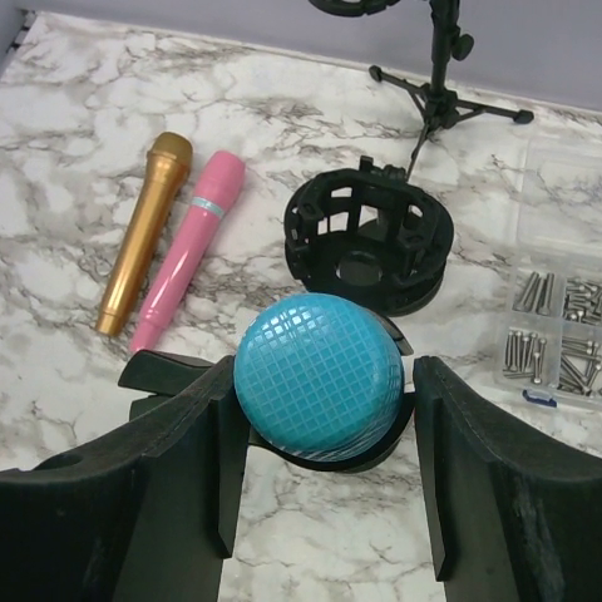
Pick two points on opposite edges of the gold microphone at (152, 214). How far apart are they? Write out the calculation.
Physical size ≈ 22.8 cm
Endpoints: (115, 335), (177, 134)
Size in the image = √((177 − 115)² + (335 − 134)²) = 210 px
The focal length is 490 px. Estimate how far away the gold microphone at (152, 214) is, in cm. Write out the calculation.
Distance from the camera = focal length × physical size ÷ size in the image = 490 × 22.8 ÷ 210 = 53.2 cm
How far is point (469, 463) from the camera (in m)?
0.085
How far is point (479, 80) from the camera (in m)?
0.578
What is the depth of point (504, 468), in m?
0.066
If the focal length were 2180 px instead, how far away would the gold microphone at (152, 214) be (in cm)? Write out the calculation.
Distance from the camera = focal length × physical size ÷ size in the image = 2180 × 22.8 ÷ 210 = 236.7 cm
